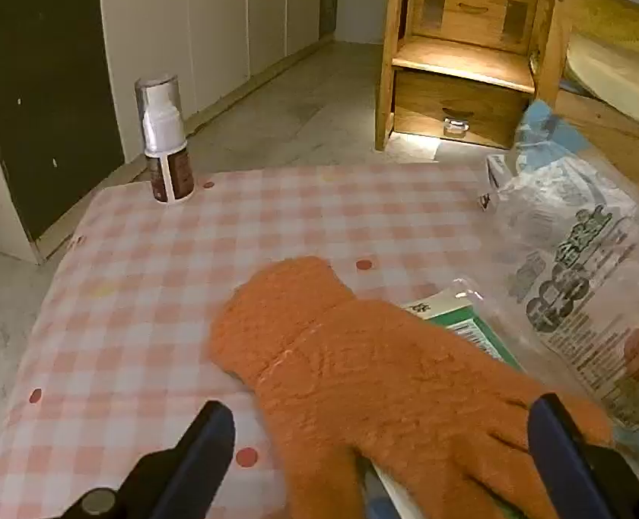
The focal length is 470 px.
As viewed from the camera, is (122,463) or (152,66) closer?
(122,463)

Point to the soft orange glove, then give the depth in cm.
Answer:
[374, 377], 16.8 cm

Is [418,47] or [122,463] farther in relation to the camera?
[418,47]

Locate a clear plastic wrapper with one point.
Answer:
(602, 278)

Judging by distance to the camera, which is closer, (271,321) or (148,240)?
(271,321)

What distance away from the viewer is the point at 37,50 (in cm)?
78.6

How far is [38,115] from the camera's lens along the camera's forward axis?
84.9 centimetres

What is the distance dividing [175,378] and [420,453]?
4.97 inches

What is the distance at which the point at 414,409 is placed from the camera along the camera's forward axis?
0.155m

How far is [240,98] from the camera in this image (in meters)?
1.722

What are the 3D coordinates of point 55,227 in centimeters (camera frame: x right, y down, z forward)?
(-63.1, -8.4, 98.7)

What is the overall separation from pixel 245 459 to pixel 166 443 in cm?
3.7

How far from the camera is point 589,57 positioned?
3.233 ft

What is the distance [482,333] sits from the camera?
197mm

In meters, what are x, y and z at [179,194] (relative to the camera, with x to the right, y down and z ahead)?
(-0.104, -0.049, 0.336)

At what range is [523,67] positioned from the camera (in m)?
1.243

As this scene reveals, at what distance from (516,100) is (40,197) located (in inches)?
50.41

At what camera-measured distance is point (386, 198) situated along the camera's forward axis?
33.8 cm

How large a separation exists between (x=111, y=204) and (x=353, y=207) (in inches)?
7.55
